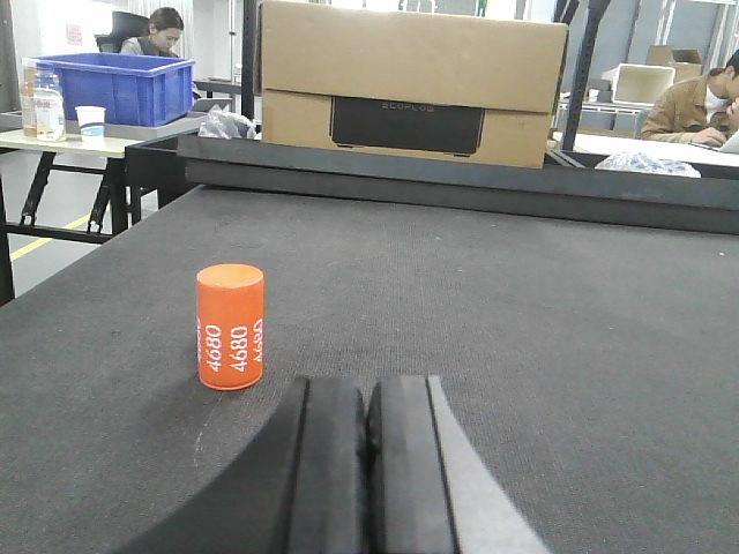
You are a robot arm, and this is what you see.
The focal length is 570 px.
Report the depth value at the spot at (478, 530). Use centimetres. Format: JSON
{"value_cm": 7.0}

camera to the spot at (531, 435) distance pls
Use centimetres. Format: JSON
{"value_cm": 37.6}

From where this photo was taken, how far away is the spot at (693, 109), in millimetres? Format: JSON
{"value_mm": 2415}

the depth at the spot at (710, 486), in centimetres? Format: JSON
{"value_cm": 34.5}

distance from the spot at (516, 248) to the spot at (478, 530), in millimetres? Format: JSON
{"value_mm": 705}

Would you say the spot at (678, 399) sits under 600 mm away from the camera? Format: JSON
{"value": true}

